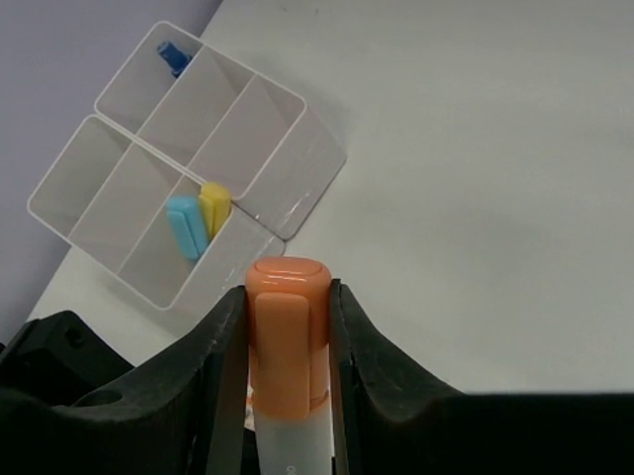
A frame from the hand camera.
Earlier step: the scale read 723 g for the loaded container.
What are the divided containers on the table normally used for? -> They are normally used for sorting and storing small items.
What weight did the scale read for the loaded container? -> 723 g
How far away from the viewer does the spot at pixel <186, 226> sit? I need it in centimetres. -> 35.7 centimetres
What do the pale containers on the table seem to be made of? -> They seem to be made of plastic.
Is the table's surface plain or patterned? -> Plain, with no pattern
